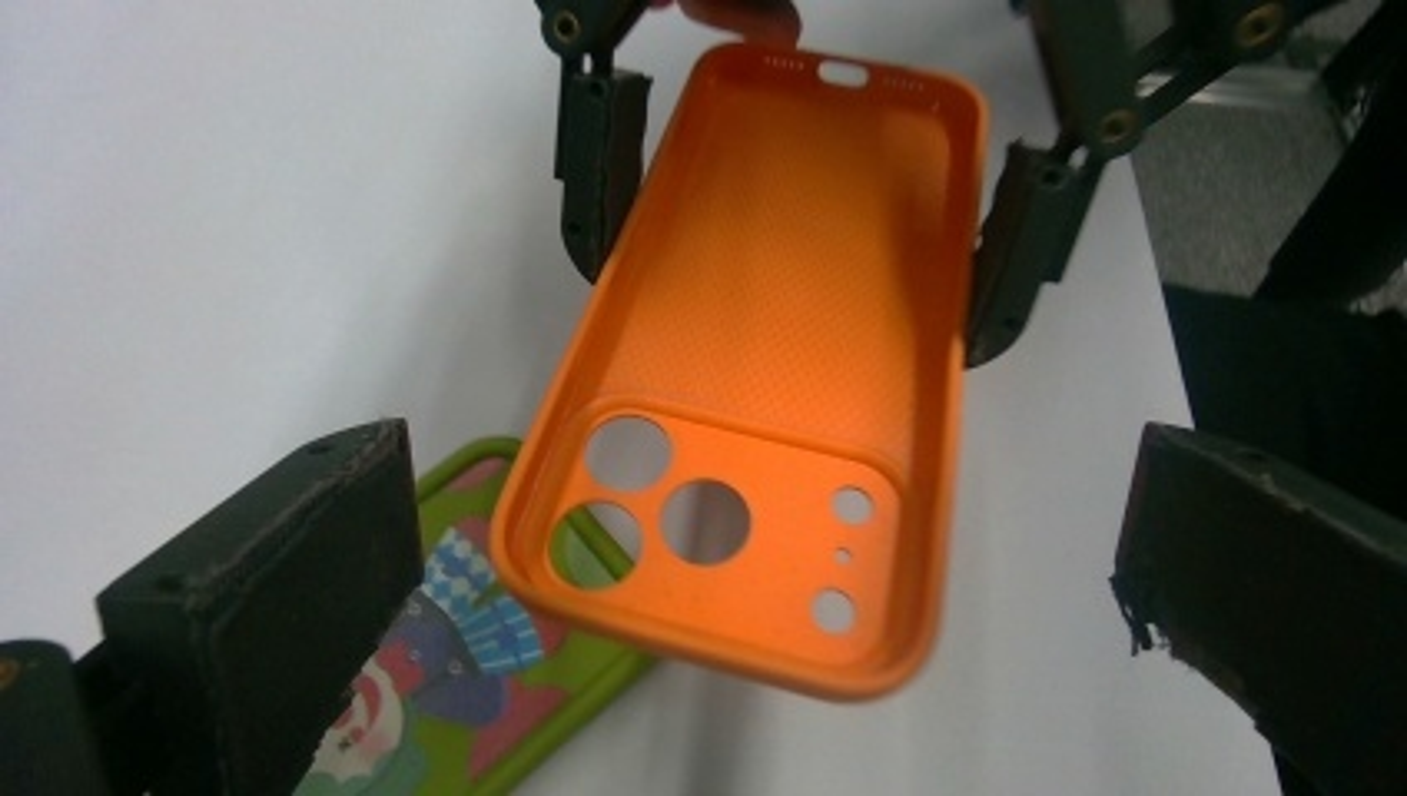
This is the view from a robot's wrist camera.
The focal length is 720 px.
As the crow flies, the orange case at [768, 336] to the green cartoon-printed phone case at [486, 681] is 10.3 centimeters.
The orange case at [768, 336] is approximately 7.5 centimeters in width.
